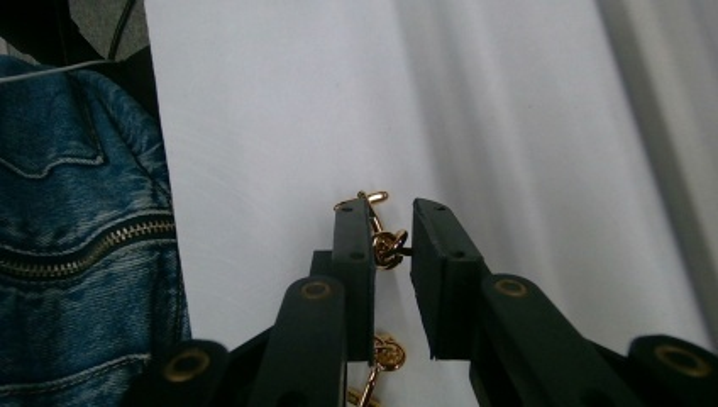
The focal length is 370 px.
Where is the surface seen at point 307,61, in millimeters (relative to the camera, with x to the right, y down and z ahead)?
(-19, -52, 135)

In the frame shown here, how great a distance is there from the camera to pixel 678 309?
0.399 ft

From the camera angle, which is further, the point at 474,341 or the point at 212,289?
the point at 212,289

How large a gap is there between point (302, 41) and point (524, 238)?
4.19 inches

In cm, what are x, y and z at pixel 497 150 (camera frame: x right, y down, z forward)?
(4.9, -1.9, 13.0)

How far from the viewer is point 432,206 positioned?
9.5cm

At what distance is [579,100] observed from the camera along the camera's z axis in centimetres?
13.1

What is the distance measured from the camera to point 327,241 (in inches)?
5.01

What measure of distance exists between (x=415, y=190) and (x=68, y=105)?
0.20 metres

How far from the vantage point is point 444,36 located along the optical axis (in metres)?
0.14

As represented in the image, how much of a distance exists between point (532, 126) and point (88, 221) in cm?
18.7

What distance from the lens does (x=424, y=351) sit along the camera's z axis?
0.12 m

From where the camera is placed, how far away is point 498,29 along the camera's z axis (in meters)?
0.14

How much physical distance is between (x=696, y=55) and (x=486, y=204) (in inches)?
3.71

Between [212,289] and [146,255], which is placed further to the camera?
[146,255]

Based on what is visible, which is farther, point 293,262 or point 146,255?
point 146,255

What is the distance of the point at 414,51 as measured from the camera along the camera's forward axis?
0.14m
